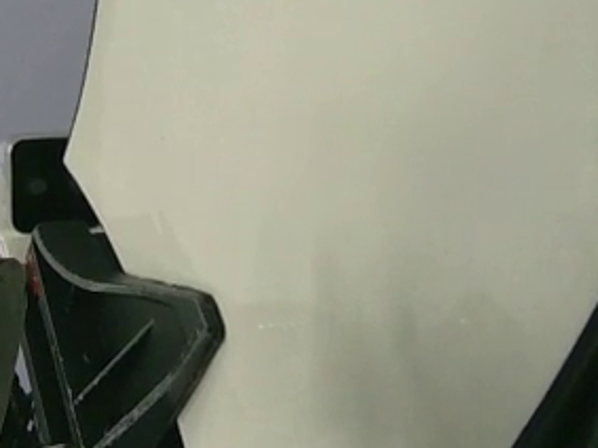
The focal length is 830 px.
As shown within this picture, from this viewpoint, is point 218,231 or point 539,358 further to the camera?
point 218,231

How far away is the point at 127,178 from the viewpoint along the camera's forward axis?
0.266 meters

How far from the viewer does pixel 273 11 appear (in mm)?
162

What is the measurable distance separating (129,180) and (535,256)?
0.612 ft

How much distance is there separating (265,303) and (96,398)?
111 millimetres

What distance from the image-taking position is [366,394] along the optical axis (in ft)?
0.504

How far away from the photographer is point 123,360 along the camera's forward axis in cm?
27.0

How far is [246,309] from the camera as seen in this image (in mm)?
208

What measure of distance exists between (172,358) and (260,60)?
0.354ft

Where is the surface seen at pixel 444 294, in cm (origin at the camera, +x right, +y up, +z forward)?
(2.1, -1.0, 12.3)

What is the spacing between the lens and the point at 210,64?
0.197m

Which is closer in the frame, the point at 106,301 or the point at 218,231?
the point at 218,231

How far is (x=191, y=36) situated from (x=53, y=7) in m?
0.605

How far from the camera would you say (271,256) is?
18.7 cm

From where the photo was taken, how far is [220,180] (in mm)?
206

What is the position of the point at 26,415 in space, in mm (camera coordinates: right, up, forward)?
(-119, -83, 359)

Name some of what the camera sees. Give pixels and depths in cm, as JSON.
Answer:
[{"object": "plate", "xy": [389, 72], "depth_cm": 12.7}]

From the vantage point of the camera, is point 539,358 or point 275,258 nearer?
point 539,358
